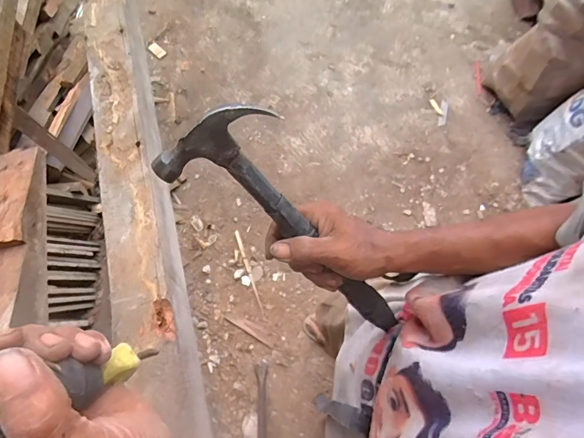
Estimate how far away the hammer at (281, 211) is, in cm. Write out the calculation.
Edge pixels: (156, 157), (398, 323)
Real size across the line of sight ≈ 29.1 cm
Size in the image = √((398 - 156)² + (323 - 157)²) = 293 px
Focal length ≈ 380 px
Distance = focal length × real size / size in the image = 380 × 29.1 / 293 = 37.7 cm
